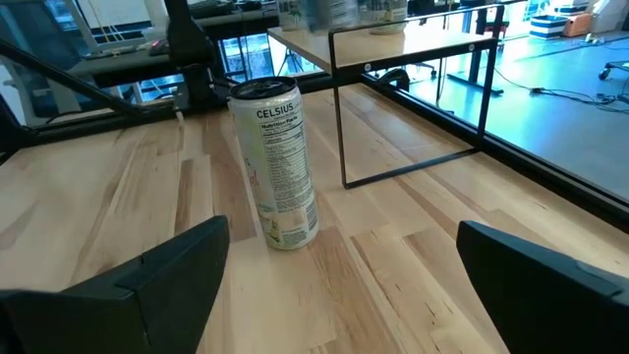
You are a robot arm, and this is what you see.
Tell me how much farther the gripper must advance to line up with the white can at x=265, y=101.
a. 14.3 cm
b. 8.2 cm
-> a
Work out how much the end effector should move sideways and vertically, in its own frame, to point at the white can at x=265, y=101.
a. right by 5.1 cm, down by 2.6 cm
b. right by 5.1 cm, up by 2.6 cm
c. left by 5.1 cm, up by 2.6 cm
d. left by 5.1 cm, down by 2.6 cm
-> c
